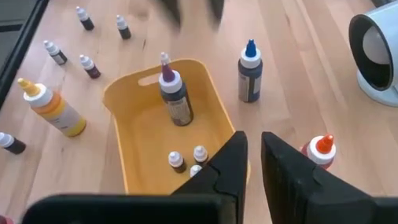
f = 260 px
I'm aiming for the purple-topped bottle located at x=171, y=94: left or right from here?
Left
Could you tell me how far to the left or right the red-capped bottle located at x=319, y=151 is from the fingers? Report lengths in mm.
Right by 81 mm
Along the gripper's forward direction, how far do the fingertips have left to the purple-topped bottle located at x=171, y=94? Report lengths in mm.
About 213 mm
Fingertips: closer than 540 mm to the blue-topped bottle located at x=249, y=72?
Yes
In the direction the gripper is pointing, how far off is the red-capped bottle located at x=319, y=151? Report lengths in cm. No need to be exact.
About 13 cm
